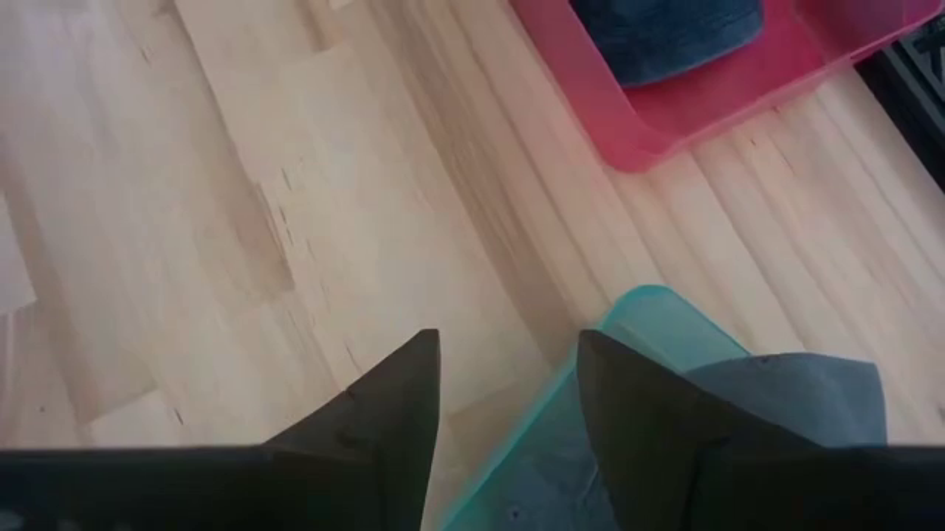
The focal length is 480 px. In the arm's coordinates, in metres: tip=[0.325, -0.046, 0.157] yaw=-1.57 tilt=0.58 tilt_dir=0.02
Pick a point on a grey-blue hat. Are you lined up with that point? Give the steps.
Grey-blue hat: at (799, 391)
Going straight down, the gripper lands at: (492, 363)
Error right in the picture ≈ 0.105 m
Error up in the picture ≈ -0.011 m
Picture right, in the arm's axes = (cos(yaw), sin(yaw)) = (cos(-1.57), sin(-1.57)) = (0.001, -1.000)
Picture up, in the arm's axes = (-sin(yaw), cos(yaw)) = (1.000, 0.001)
Move = error right × picture right + error up × picture up = 0.105 × (0.001, -1.000) + (-0.011) × (1.000, 0.001) = (-0.011, -0.105) m
Goal = tip + move = (0.325, -0.046) + (-0.011, -0.105) = (0.314, -0.151) m
Distance to move = √((-0.011)² + (-0.105)²) = 0.106 m
Lined up (within 0.02 m)? 0.106 ≥ 0.02, so no
